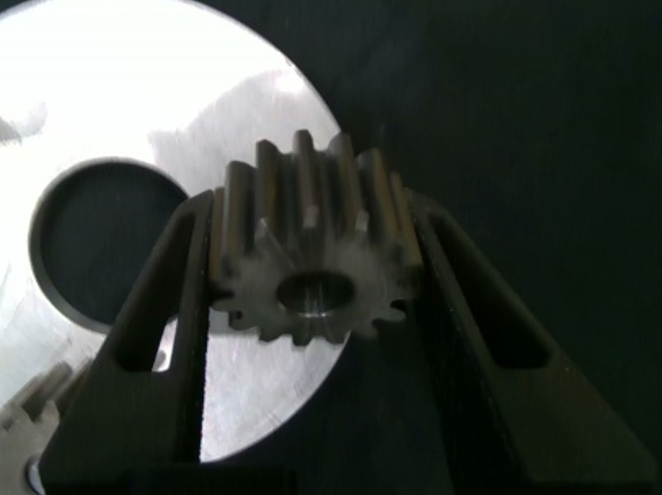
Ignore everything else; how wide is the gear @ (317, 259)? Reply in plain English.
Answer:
3.7 cm wide.
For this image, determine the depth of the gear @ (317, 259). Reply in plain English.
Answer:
That's 9.3 cm.
